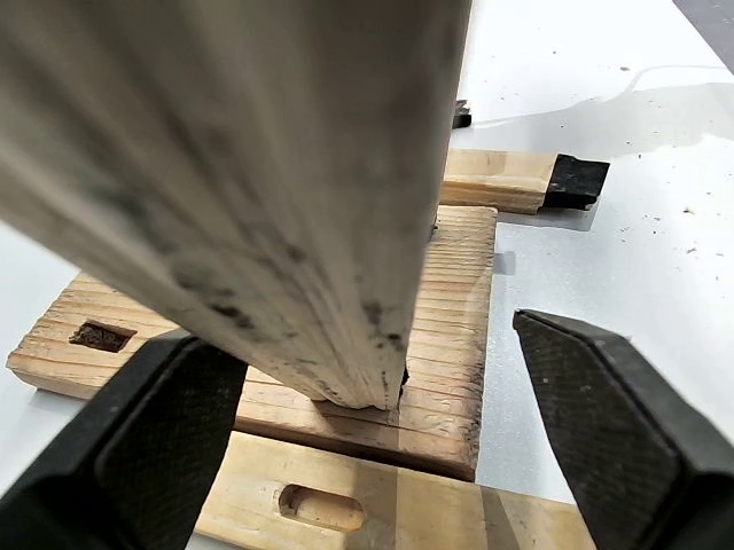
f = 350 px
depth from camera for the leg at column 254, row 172 about 3.6 centimeters
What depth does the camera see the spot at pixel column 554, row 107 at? about 28.8 centimeters
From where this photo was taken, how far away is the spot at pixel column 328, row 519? about 11.6 centimeters
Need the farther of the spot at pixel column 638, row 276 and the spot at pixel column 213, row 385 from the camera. the spot at pixel column 638, row 276
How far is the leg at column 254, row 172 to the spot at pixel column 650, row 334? about 18.8 centimeters
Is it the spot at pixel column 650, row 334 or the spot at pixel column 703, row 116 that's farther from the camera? the spot at pixel column 703, row 116
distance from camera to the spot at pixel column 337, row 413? about 12.6 centimeters
